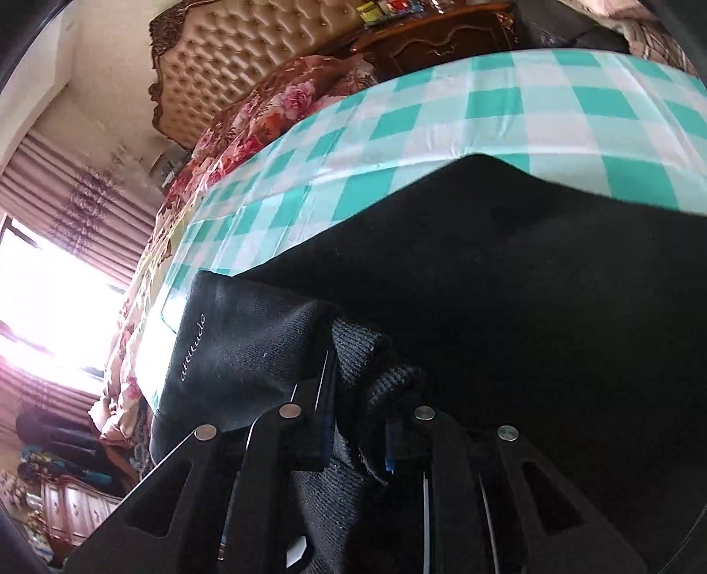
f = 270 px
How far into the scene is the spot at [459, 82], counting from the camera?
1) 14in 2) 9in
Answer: 2
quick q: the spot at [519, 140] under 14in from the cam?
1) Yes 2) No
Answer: 1
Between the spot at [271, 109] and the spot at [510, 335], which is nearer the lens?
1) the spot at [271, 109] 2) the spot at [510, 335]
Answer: 2
